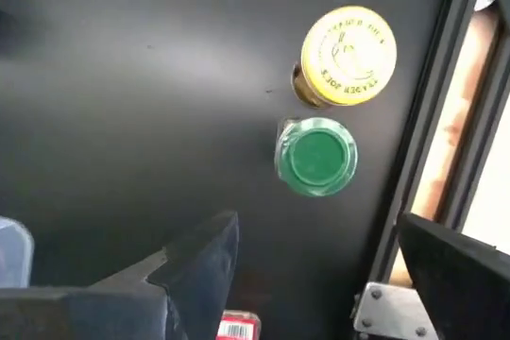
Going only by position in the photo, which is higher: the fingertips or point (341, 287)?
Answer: the fingertips
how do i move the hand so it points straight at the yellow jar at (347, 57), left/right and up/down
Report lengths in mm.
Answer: right by 20 millimetres and up by 55 millimetres
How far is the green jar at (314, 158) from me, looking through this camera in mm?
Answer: about 174 millimetres
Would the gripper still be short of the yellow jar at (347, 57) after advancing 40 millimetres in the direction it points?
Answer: yes
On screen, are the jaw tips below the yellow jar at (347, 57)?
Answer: yes
